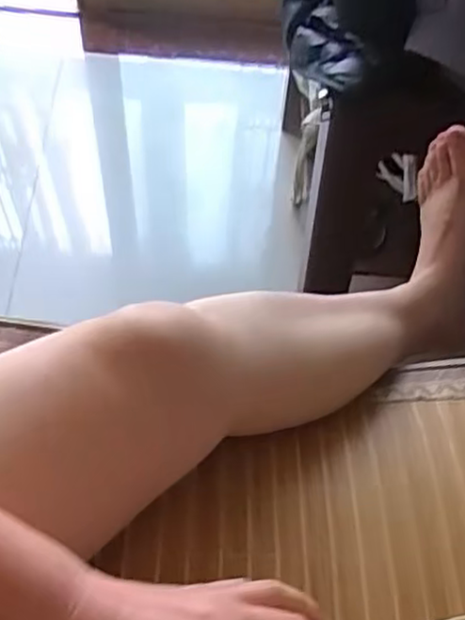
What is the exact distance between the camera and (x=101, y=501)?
41.1cm

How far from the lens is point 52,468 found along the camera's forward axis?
0.401 m

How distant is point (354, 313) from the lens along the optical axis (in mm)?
621

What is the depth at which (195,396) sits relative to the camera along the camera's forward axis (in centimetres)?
45.0

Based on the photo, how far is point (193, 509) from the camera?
0.486 meters

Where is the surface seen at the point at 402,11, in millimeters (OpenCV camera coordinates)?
(202, -333, 894)

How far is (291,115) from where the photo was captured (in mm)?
1495

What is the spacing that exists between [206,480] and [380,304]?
256 mm

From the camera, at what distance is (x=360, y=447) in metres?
0.544

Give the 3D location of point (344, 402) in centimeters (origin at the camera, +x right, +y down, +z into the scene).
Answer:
(9.7, 8.4, 58.7)

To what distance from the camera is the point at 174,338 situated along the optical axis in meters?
0.454

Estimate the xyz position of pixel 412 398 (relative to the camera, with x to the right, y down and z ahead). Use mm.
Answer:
(160, 82, 597)

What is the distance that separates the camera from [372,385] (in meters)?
0.606
